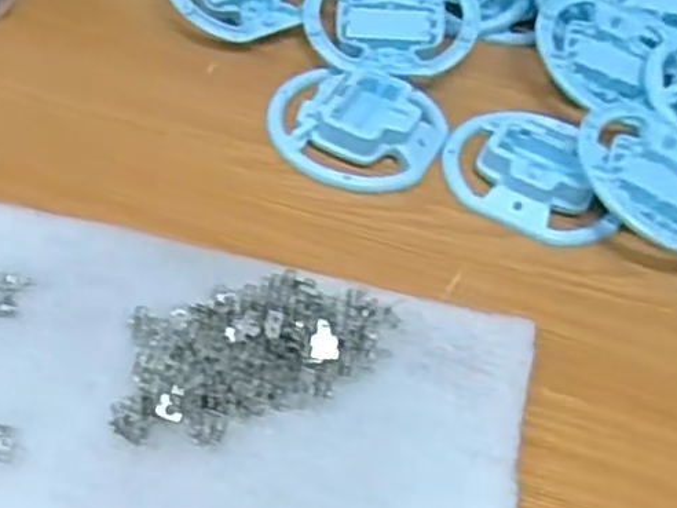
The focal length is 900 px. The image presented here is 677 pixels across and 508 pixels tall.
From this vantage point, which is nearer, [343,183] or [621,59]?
[343,183]

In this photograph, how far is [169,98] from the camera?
53.8cm

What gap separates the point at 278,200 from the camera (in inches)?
19.06

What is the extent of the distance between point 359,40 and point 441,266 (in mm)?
177

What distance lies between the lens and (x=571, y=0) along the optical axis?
0.610m

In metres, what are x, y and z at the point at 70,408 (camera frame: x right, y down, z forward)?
(-0.112, 0.065, 0.366)

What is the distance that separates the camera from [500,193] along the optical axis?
51.1 cm

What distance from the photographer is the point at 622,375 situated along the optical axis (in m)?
0.444

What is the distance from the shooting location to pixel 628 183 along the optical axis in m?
0.507

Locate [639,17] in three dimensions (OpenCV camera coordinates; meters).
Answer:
(0.193, -0.153, 0.623)

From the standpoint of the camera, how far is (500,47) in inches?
24.30

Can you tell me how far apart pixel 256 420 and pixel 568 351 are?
0.161m

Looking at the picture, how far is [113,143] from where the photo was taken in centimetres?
49.7

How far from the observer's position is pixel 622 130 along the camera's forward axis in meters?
0.539

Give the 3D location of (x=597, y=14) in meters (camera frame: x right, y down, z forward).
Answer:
(0.165, -0.154, 0.615)

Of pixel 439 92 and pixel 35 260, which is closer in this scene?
pixel 35 260

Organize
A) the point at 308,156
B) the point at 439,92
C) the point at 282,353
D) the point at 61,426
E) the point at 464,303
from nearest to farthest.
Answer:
1. the point at 61,426
2. the point at 282,353
3. the point at 464,303
4. the point at 308,156
5. the point at 439,92

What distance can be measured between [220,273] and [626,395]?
0.652 ft

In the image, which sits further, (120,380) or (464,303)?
(464,303)

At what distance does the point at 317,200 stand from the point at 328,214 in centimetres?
1.2

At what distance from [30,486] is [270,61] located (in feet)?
1.048

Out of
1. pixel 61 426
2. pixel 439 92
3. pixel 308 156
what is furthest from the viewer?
pixel 439 92

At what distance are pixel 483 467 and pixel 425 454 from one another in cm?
2.5
